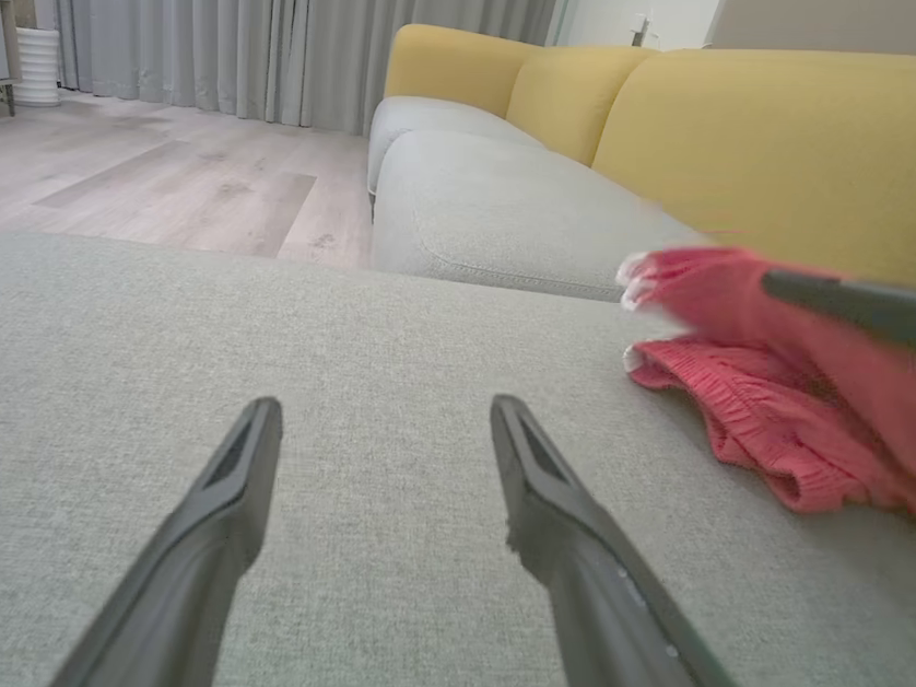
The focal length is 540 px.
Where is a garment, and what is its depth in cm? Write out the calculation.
Location: (836, 416)
Edge pixels: (775, 493), (867, 334)
Size in pixels = √((867 − 775)² + (493 − 334)²) = 184 px
Physical size ≈ 8.2 cm
Distance from the camera = focal length × physical size / size in pixels = 540 × 8.2 / 184 = 24.1 cm
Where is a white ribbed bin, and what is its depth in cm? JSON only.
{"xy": [39, 53], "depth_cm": 255.7}
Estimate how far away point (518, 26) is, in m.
3.203
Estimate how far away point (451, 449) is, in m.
0.248
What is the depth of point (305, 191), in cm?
207.4
